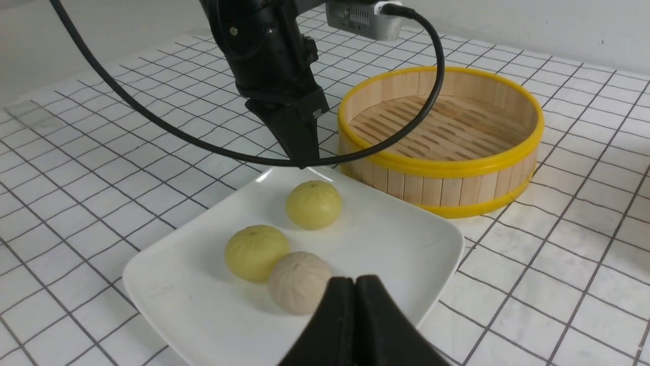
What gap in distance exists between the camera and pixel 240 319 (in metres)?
0.379

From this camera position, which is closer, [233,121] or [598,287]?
[598,287]

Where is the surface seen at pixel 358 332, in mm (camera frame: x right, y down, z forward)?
(5, 29, 96)

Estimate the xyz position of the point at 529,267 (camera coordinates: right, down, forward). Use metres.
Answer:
(0.173, 0.067, 0.410)

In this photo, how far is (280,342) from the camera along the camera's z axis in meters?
0.360

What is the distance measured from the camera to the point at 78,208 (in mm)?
529

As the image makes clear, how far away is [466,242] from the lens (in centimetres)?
43.9

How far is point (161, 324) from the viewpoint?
377mm

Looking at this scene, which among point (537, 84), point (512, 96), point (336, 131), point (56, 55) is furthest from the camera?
point (56, 55)

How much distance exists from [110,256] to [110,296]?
54 mm

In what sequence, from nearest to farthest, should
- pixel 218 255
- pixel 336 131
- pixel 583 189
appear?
pixel 218 255, pixel 583 189, pixel 336 131

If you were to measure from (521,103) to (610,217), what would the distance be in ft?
0.504

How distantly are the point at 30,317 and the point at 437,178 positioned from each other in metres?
0.386

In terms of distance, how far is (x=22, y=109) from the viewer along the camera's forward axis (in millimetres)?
743

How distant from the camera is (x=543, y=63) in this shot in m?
0.734

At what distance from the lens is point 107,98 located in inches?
29.73

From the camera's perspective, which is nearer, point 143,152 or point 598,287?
point 598,287

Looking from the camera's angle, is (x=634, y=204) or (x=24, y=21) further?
(x=24, y=21)

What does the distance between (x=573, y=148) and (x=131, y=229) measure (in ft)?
1.672

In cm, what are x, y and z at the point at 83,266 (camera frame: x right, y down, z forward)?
(-24.5, 7.3, 45.2)

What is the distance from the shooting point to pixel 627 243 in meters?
0.426

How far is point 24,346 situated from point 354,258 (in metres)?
0.286

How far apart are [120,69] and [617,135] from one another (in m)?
0.810
